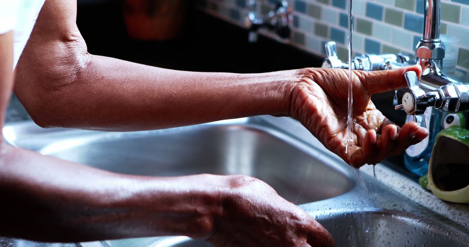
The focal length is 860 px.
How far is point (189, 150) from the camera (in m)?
1.248
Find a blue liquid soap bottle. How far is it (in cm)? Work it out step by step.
Pixel: (424, 146)
Edge pixels: (413, 173), (435, 109)
Span in pixels = sqrt((435 - 413)**2 + (173 - 109)**2) = 68 px
Actual span ~ 8.0 cm
Distance = focal length * actual span / span in pixels = 860 * 8.0 / 68 = 101.2 cm
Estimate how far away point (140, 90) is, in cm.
97.4
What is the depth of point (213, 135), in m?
1.256
